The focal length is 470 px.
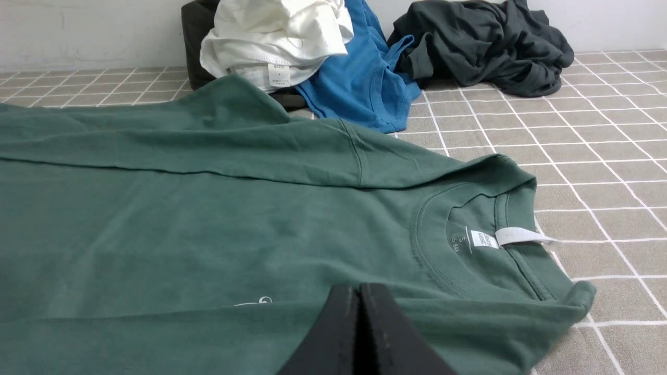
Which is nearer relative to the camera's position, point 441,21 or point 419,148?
point 419,148

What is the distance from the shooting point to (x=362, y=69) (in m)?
0.587

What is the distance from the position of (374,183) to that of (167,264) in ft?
0.628

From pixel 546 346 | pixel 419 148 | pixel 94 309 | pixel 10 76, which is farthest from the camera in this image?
pixel 10 76

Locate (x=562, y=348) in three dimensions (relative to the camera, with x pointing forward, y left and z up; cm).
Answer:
(28.4, -13.1, -9.1)

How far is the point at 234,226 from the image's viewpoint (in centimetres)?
39.7

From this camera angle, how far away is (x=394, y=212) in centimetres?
40.3

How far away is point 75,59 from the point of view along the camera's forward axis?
29.78 inches

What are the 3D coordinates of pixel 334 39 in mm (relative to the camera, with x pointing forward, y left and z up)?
(558, 10, 185)

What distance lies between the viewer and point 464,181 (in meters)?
0.437

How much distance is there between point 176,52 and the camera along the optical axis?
29.30 inches

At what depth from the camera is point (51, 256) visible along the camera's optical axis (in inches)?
14.58

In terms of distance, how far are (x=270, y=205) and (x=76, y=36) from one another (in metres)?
0.537

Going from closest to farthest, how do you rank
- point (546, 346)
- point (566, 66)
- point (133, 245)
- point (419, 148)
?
point (546, 346) < point (133, 245) < point (419, 148) < point (566, 66)

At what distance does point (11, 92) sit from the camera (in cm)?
68.1

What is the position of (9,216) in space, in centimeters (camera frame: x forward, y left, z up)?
(41.7, 29.4, -1.8)

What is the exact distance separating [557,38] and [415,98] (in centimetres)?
21.9

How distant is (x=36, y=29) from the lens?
73.4 centimetres

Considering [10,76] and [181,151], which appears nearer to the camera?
[181,151]

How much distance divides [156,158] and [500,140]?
14.25 inches

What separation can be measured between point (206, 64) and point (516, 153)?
0.383 metres

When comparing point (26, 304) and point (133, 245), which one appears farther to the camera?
point (133, 245)

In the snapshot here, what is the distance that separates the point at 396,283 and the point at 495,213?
119 mm
